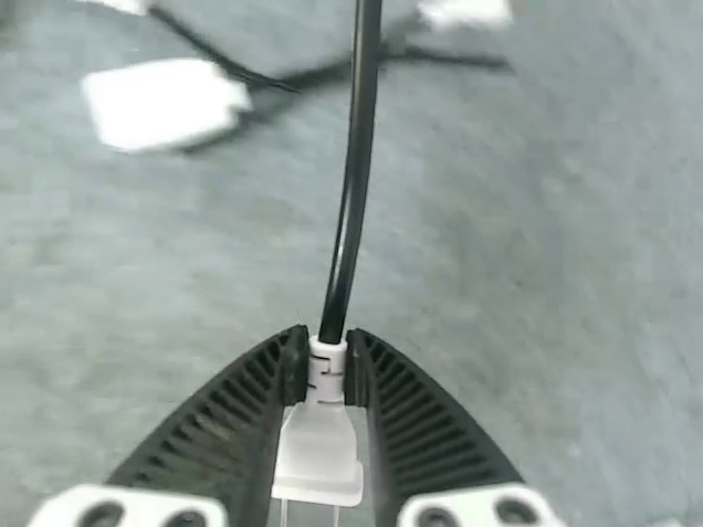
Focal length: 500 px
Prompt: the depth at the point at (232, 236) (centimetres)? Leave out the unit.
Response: 23.6

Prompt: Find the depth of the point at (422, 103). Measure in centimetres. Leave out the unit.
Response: 24.2

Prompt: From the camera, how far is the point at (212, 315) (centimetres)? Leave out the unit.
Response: 23.7

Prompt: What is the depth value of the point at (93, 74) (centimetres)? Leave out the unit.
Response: 22.4

